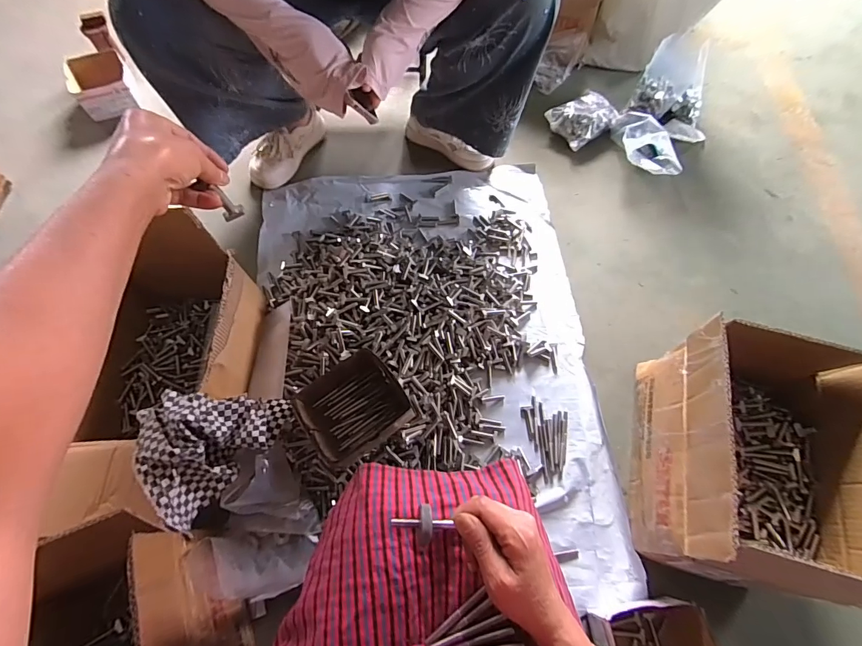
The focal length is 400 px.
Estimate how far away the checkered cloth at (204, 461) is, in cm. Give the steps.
Endpoints: (135, 416), (293, 416)
Actual size ~ 24.2 cm
Size in pixels = 293 - 135 = 158 px
Depth = focal length * actual size / size in pixels = 400 * 24.2 / 158 = 61.3 cm
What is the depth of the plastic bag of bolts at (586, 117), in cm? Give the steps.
Endpoints: (553, 133), (605, 98)
Actual size ~ 17.6 cm
Size in pixels = sqrt((605 - 553)**2 + (133 - 98)**2) = 63 px
Depth = focal length * actual size / size in pixels = 400 * 17.6 / 63 = 111.7 cm
